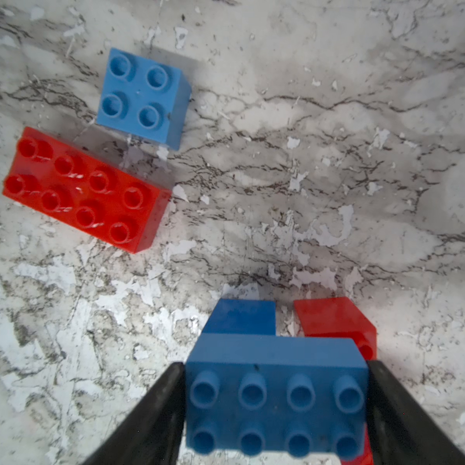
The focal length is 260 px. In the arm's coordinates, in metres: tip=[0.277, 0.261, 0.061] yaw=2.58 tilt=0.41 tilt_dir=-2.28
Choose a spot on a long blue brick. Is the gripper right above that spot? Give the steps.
Long blue brick: pixel (240, 316)
Where the gripper would land: (270, 379)
Gap right in the image ≈ -0.012 m
Gap up in the image ≈ 0.011 m
Image right, in the arm's axes = (cos(yaw), sin(yaw)) = (cos(2.58), sin(2.58)) = (-0.846, 0.533)
Image up, in the arm's axes = (-sin(yaw), cos(yaw)) = (-0.533, -0.846)
Move = gap right × image right + gap up × image up = -0.012 × (-0.846, 0.533) + 0.011 × (-0.533, -0.846) = (0.004, -0.016) m
Target = tip + move = (0.277, 0.261) + (0.004, -0.016) = (0.281, 0.245) m
Length of the move = √(0.004² + (-0.016)²) = 0.016 m
Lined up (within 0.02 m)? 0.016 < 0.02, so yes
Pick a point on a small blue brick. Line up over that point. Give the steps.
Small blue brick: pixel (146, 91)
Where the gripper would land: (270, 379)
Gap right in the image ≈ -0.054 m
Gap up in the image ≈ 0.107 m
Image right, in the arm's axes = (cos(yaw), sin(yaw)) = (cos(2.58), sin(2.58)) = (-0.846, 0.533)
Image up, in the arm's axes = (-sin(yaw), cos(yaw)) = (-0.533, -0.846)
Move = gap right × image right + gap up × image up = -0.054 × (-0.846, 0.533) + 0.107 × (-0.533, -0.846) = (-0.011, -0.119) m
Target = tip + move = (0.277, 0.261) + (-0.011, -0.119) = (0.266, 0.142) m
Length of the move = √((-0.011)² + (-0.119)²) = 0.120 m
Lined up before the move (within 0.02 m)? 0.120 ≥ 0.02, so no
